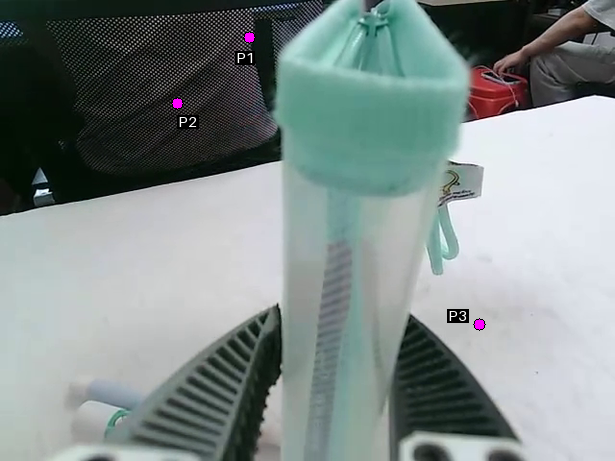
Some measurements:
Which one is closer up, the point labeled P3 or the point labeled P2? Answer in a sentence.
Of the point labeled P3 and the point labeled P2, the one in front from the camera's view is the point labeled P3.
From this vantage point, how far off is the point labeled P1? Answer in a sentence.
Looking through the camera, the point labeled P1 is about 55.8 cm away.
